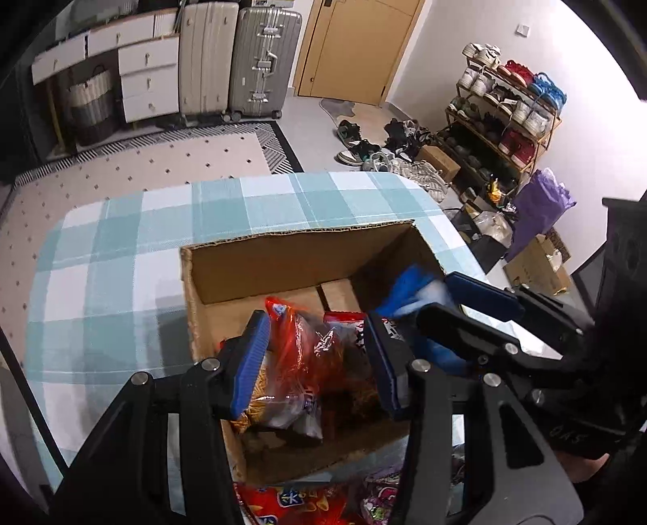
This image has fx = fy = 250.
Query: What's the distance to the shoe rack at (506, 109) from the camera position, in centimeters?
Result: 91.5cm.
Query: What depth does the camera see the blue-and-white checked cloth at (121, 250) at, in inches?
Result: Its depth is about 9.5in.
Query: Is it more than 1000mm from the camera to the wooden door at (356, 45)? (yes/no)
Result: Yes.
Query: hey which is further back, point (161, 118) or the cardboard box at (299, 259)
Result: Point (161, 118) is the more distant one.
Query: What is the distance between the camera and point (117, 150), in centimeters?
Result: That's 98.5cm.
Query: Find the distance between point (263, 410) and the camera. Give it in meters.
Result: Its depth is about 0.139m.
